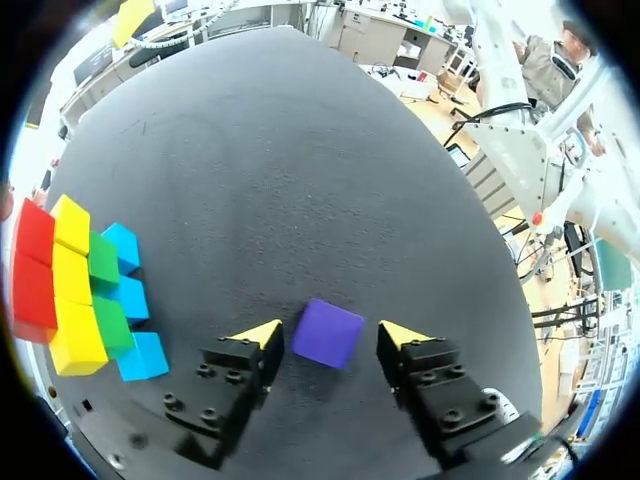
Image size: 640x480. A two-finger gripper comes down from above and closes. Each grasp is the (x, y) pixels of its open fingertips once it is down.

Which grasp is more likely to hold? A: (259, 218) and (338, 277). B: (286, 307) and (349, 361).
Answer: B

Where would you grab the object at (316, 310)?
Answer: [[282, 313], [362, 346]]

